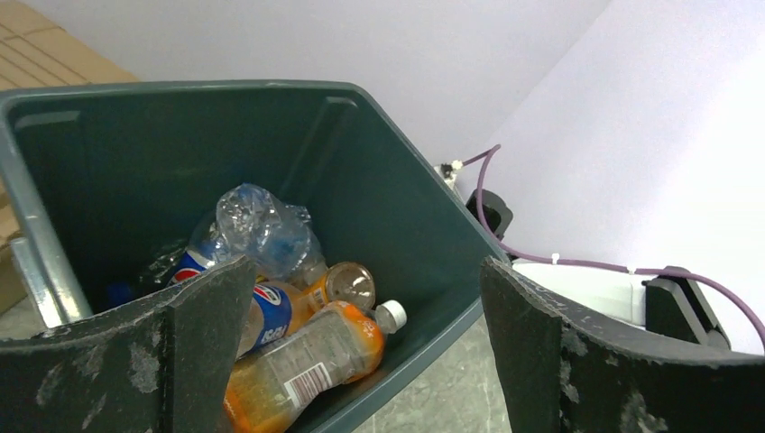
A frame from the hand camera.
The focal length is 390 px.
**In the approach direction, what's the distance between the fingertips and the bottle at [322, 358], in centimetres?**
Estimated 2.4 cm.

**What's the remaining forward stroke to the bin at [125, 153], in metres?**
0.147 m forward.

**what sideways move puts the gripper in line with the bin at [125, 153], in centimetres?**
Around 19.5 cm left.

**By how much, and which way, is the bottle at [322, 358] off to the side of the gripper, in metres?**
It comes to 0.040 m left.

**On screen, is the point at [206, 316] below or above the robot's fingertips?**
The point at [206, 316] appears below the robot's fingertips in the image.

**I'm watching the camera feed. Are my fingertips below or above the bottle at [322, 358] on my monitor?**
The fingertips appear above the bottle at [322, 358] in the camera image.

